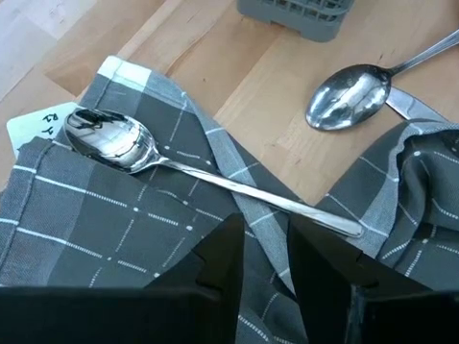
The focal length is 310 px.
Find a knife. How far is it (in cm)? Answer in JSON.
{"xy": [408, 106], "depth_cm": 22.1}
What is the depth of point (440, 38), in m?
0.236
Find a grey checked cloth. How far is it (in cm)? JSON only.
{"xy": [96, 226], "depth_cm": 17.6}
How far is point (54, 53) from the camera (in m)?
0.245
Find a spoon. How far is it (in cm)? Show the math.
Position in the image: (107, 135)
Endpoints: (66, 120), (359, 237)
Apparent span = √((359 − 66)² + (237 − 120)²) = 315 px
Physical span ≈ 19.6 cm
Distance = focal length × physical span / apparent span = 310 × 19.6 / 315 = 19.3 cm
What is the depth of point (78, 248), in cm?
17.2
